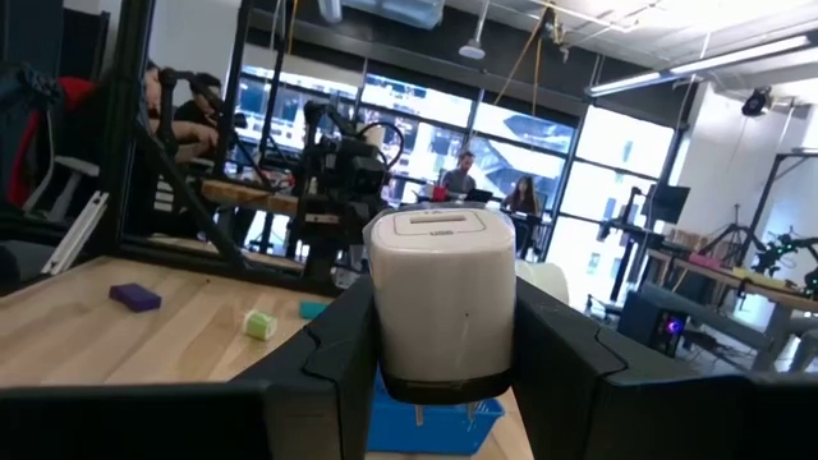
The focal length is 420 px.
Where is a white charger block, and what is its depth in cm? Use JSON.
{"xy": [441, 249], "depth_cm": 8.2}
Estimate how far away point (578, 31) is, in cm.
394.3
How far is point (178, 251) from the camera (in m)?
0.756
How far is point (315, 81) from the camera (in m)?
3.885
